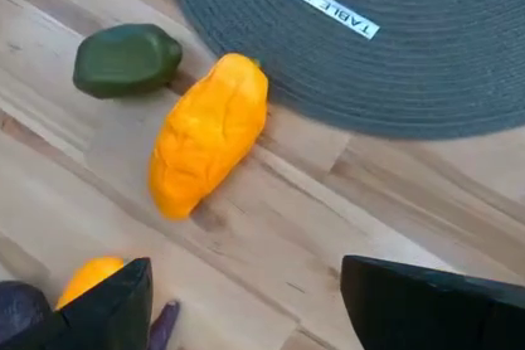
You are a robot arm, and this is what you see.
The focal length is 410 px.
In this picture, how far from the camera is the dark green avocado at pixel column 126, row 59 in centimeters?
26.6 cm

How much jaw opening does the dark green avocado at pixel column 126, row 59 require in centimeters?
4.6 cm

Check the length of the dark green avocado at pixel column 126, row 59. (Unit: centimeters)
7.2 cm

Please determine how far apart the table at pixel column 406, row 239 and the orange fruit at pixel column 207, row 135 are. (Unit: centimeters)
14.7 cm

